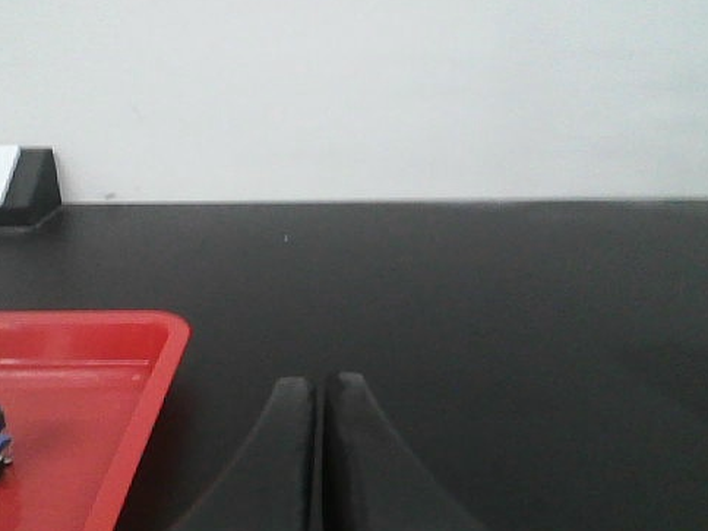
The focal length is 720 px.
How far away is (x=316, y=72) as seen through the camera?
0.809 metres

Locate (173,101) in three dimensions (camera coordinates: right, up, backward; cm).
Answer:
(-20.6, 18.7, -81.7)

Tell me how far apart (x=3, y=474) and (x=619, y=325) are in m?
0.432

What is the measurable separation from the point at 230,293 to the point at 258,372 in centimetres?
13.6

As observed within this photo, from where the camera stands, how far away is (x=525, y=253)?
699 mm

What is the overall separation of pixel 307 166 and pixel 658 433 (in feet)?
1.702

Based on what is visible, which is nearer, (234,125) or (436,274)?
(436,274)

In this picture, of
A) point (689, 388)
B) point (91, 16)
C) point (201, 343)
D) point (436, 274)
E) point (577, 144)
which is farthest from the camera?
point (577, 144)

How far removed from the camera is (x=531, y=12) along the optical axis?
2.597ft

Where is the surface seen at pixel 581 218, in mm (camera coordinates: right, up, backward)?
(242, 50, -788)

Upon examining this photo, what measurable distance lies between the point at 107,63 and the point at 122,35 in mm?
36

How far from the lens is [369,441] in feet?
0.311

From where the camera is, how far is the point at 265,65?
0.804 metres

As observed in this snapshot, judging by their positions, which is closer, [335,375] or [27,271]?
[335,375]

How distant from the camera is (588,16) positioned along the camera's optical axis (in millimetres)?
794

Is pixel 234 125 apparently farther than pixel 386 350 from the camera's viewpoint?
Yes

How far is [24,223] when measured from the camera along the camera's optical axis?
2.541 ft

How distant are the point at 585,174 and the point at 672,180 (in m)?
0.099

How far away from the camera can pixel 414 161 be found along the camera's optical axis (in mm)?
851

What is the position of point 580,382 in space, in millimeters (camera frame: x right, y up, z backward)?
(148, -77, -490)

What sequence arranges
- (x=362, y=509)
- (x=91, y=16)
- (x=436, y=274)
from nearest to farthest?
(x=362, y=509)
(x=436, y=274)
(x=91, y=16)

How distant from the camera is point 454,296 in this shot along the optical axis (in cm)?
61.2

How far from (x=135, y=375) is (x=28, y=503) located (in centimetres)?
12.8
